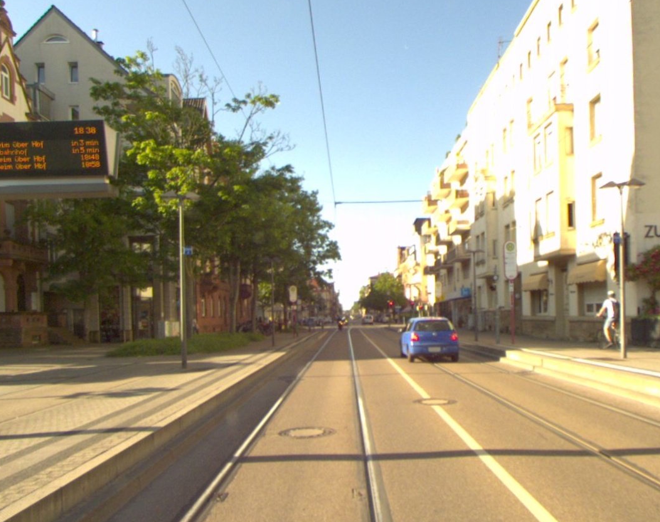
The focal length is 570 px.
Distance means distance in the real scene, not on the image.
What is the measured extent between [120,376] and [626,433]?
12215 millimetres

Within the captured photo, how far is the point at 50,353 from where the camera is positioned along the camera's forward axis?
86.4 ft

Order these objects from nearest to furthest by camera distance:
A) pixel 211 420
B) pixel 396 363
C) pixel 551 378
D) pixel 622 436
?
pixel 622 436, pixel 211 420, pixel 551 378, pixel 396 363

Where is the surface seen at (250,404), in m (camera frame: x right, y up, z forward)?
(-1.50, -2.78, 10.72)

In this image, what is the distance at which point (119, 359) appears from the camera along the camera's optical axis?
21.6 metres

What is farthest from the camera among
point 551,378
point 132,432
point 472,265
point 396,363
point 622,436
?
point 472,265

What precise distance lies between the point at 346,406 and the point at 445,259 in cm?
5588

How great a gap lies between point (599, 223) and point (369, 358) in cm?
1160

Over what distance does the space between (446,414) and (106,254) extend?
2719cm

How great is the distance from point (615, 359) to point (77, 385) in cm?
1376

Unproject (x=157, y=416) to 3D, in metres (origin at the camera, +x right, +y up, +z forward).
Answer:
(-2.44, -2.22, 8.00)

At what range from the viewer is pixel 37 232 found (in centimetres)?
3485

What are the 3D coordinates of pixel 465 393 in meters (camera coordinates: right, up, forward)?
(2.77, -2.71, 11.30)

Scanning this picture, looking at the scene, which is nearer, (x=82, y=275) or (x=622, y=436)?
(x=622, y=436)

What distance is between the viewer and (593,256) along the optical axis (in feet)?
81.4

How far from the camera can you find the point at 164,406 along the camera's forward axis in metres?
8.88

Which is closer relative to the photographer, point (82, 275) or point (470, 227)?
point (82, 275)

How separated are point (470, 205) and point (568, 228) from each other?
1116 inches

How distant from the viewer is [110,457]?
5609mm

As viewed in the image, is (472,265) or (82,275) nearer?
(82,275)

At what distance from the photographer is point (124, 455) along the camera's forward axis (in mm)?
5648

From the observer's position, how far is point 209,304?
162ft

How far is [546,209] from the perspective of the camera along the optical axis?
93.7ft
